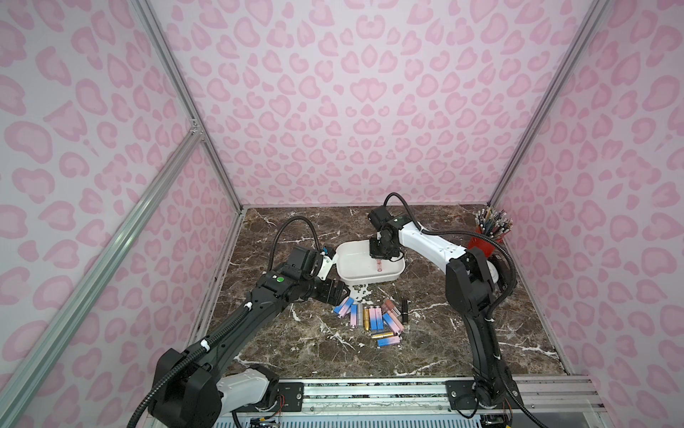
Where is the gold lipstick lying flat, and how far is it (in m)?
(385, 334), 0.853 m
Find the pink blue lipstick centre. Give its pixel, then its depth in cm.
(376, 322), 87.6 cm
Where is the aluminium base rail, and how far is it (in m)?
(414, 400), 0.749 m
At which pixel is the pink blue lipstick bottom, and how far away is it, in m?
(394, 340), 0.840 m
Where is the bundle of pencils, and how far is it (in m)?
(495, 225), 0.923 m
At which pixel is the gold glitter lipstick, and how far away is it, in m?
(366, 309), 0.909 m
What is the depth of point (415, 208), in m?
1.226
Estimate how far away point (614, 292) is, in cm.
71.1
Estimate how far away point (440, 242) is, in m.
0.638
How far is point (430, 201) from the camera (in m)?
1.272
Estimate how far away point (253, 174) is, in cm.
114.9
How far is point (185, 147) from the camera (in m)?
0.866
